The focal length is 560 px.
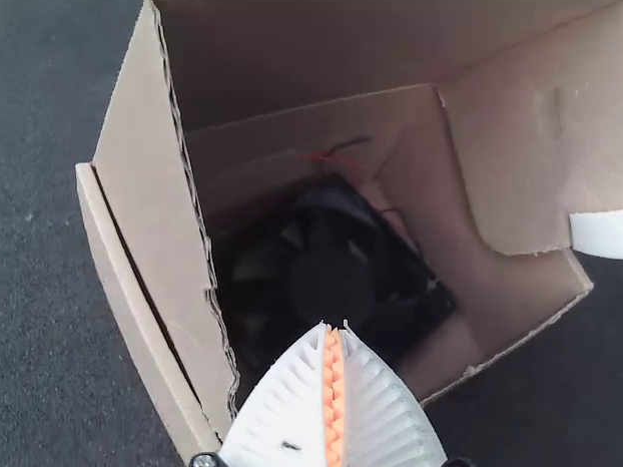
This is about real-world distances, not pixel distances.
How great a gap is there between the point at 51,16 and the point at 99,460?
325mm

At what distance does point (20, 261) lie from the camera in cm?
24.6

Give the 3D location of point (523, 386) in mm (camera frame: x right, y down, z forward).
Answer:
(119, 86, 282)

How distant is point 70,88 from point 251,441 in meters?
0.29

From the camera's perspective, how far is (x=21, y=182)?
27.0 centimetres

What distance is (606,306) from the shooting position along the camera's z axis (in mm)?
332

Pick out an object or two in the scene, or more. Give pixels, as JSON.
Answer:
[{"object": "fan", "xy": [332, 285]}]

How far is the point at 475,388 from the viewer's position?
0.903ft

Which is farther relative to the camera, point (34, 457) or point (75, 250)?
point (75, 250)

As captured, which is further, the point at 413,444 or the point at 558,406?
the point at 558,406

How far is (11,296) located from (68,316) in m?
0.04

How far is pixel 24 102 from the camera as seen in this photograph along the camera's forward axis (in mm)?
300

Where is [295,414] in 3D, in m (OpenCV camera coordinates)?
(-0.004, 0.039, 0.116)

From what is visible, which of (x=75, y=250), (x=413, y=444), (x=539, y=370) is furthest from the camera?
(x=539, y=370)

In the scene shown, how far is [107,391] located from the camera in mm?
225

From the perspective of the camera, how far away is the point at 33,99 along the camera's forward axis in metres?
0.30

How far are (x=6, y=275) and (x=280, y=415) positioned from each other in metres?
0.20

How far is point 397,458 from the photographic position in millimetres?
107
